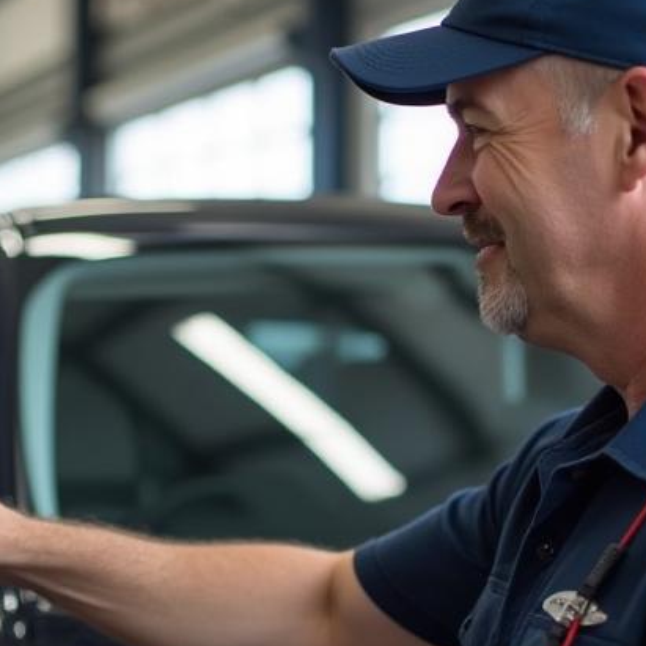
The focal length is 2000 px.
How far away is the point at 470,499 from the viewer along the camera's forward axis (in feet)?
6.64

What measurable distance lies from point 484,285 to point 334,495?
4.21ft

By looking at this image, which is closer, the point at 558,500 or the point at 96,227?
the point at 558,500

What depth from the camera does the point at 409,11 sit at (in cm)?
1116

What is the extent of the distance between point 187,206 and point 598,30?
177 cm

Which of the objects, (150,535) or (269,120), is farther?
(269,120)

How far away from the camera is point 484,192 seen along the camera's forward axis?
5.12ft

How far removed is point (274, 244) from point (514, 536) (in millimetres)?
1463

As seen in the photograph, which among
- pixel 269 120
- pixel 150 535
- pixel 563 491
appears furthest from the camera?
pixel 269 120

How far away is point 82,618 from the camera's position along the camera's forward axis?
2.26m

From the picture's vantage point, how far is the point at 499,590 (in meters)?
1.61

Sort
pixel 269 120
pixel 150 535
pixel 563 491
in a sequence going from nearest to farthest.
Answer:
pixel 563 491 < pixel 150 535 < pixel 269 120

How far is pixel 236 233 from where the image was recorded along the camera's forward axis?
310 centimetres

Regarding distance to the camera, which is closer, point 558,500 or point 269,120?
point 558,500

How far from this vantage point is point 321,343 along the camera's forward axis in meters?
3.05

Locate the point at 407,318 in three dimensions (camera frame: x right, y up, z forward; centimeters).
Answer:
(13, 1, 309)

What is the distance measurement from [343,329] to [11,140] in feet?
48.3

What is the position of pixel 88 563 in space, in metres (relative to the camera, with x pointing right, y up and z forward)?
(-0.26, -0.27, 2.23)

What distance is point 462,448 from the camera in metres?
2.96

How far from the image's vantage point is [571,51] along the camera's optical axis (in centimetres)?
147

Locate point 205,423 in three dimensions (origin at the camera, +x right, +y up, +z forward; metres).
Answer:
(-0.17, -0.15, 2.92)

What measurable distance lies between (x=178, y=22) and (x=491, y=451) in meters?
11.3

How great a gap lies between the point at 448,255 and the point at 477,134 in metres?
1.63
